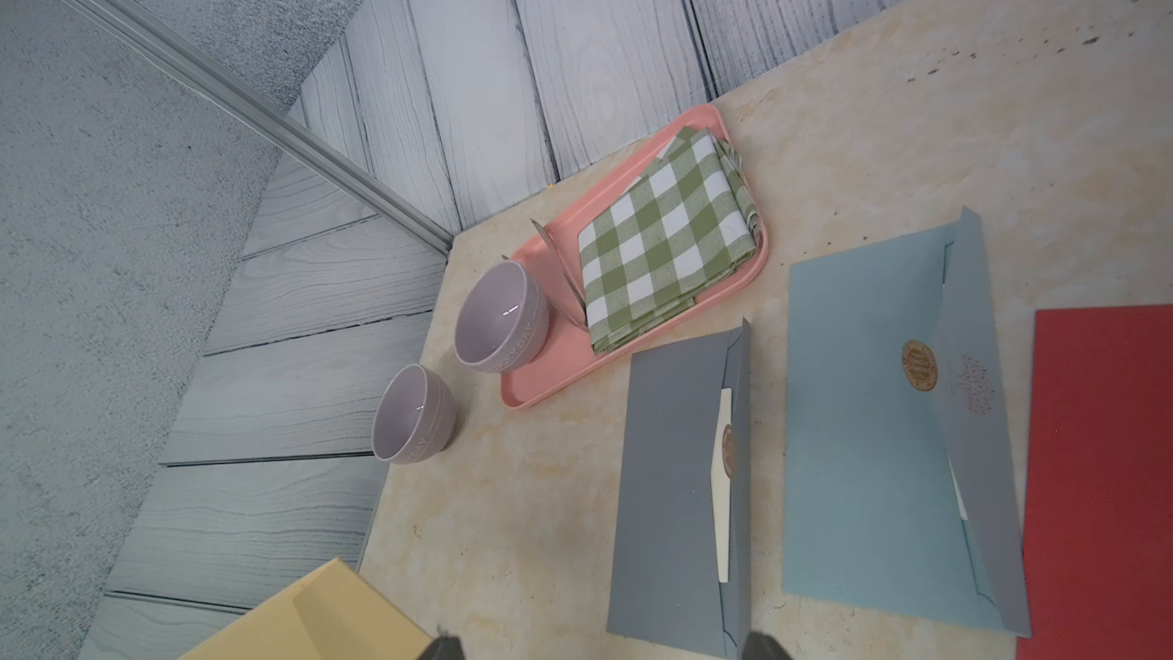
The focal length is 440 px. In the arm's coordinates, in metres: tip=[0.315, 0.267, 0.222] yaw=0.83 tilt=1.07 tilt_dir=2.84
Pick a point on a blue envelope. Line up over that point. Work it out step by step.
Blue envelope: pixel (866, 422)
Going straight down, the gripper lands at: (837, 636)
Offset right in the picture ≈ 0.040 m
Offset up in the picture ≈ 0.110 m
Picture right, in the arm's axes = (cos(yaw), sin(yaw)) = (cos(0.83), sin(0.83)) = (0.675, 0.738)
Picture up, in the arm's axes = (-sin(yaw), cos(yaw)) = (-0.738, 0.675)
Move = offset right * picture right + offset up * picture up = 0.040 * (0.675, 0.738) + 0.110 * (-0.738, 0.675) = (-0.054, 0.104) m
Target = tip + move = (0.315, 0.267) + (-0.054, 0.104) = (0.261, 0.371) m
Length of the move = sqrt((-0.054)^2 + 0.104^2) = 0.117 m
Lined up before moving (within 0.02 m)? 0.117 >= 0.02, so no
